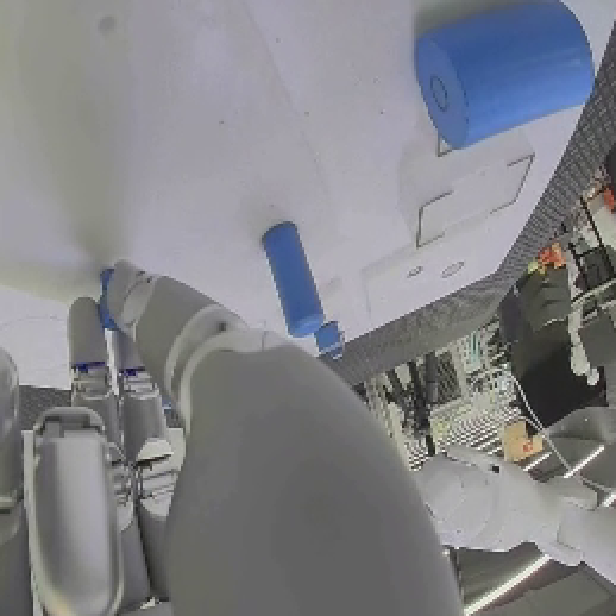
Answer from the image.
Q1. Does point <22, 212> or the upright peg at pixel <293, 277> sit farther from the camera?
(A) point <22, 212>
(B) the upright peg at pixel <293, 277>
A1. (B) the upright peg at pixel <293, 277>

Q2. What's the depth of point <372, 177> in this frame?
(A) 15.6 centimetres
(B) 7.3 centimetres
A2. (A) 15.6 centimetres

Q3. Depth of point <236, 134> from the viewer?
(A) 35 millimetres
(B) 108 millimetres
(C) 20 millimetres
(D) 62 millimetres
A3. (B) 108 millimetres

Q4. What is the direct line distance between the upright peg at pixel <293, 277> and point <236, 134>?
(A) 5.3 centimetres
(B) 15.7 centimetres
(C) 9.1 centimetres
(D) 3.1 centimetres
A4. (A) 5.3 centimetres

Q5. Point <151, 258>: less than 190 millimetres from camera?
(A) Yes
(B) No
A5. (A) Yes

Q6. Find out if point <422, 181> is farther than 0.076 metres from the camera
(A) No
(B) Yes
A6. (B) Yes

